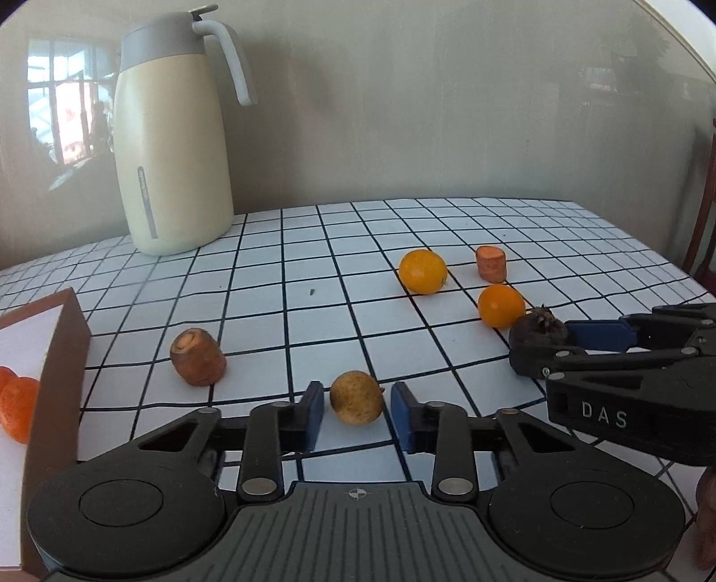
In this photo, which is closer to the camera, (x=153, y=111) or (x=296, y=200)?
(x=153, y=111)

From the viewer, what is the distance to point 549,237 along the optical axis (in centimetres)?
36.0

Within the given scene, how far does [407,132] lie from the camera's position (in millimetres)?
433

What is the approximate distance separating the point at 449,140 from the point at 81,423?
543 mm

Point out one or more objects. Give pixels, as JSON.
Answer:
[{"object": "box", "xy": [57, 349]}]

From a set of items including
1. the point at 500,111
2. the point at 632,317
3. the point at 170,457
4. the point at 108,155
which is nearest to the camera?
the point at 170,457

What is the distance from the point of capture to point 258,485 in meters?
0.061

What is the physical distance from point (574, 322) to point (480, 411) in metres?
0.087

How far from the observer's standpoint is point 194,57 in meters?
0.237

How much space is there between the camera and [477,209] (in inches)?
16.98

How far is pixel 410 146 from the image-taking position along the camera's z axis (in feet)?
1.460

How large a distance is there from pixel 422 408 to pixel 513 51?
0.566 m

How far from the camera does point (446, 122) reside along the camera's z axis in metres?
0.432

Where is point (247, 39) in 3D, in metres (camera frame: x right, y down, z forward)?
(-0.145, -0.355, 0.316)

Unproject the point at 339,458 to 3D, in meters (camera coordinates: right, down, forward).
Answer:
(-0.008, 0.069, 0.144)

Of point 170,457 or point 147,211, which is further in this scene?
point 147,211

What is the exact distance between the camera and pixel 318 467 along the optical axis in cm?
14.0

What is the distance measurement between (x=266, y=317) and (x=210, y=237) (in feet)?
0.547
